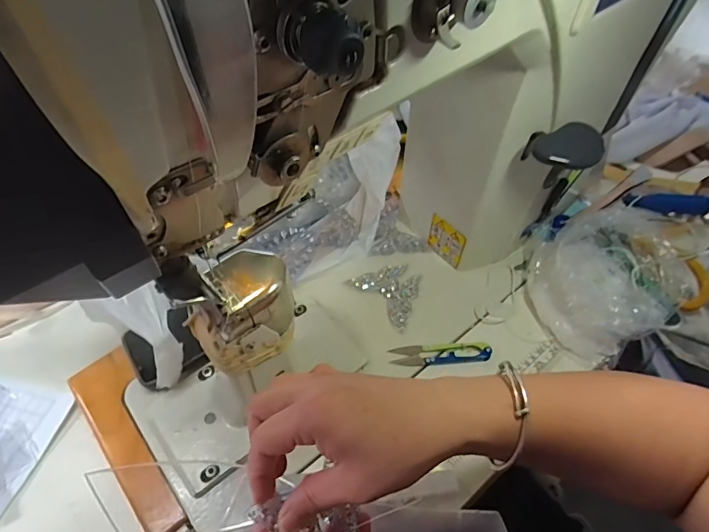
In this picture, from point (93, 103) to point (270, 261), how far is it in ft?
0.655

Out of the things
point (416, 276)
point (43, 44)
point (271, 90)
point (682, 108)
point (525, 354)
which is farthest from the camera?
point (682, 108)

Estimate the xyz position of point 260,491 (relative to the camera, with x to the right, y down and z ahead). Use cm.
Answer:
(-5.4, 13.0, 26.5)

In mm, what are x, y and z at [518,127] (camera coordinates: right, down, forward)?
(136, -115, 383)

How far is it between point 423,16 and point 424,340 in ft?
1.123

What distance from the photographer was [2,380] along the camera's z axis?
0.510 metres

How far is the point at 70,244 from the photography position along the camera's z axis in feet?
0.581

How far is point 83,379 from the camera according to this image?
472mm

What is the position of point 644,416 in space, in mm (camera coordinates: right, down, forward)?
(170, 89, 271)

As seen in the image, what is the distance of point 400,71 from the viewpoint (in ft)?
0.740

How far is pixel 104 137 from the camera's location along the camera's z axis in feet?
0.507

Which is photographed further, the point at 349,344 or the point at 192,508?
the point at 349,344

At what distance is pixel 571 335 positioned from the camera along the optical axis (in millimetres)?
471

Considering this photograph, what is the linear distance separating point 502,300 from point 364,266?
16.0 cm

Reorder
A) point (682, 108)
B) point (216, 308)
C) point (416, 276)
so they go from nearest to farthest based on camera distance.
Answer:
point (216, 308), point (416, 276), point (682, 108)

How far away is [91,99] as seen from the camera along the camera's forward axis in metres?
0.145

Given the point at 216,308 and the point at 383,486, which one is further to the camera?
the point at 216,308

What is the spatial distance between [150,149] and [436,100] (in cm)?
34.1

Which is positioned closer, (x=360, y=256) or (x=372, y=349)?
(x=372, y=349)

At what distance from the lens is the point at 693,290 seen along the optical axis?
50.2cm

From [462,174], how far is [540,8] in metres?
0.205

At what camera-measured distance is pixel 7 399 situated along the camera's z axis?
0.493m
